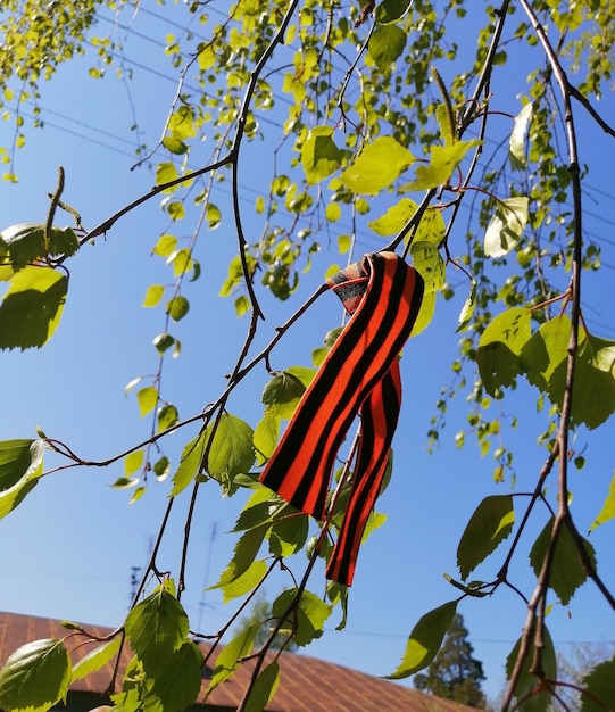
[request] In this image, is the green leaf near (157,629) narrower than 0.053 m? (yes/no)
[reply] yes
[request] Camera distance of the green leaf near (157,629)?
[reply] about 0.458 m
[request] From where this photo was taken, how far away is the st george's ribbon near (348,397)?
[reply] about 0.448 m
